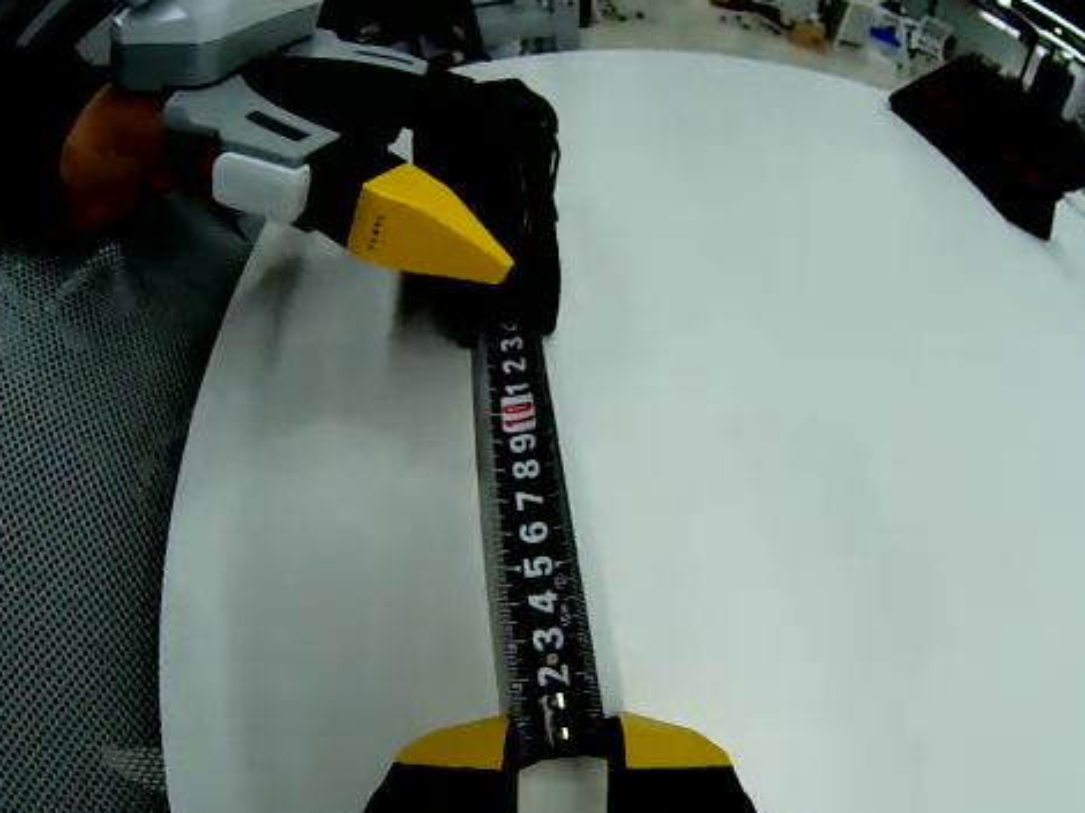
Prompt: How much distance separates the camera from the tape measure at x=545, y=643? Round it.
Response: 11 cm or so.

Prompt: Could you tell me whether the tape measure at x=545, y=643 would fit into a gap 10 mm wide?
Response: no

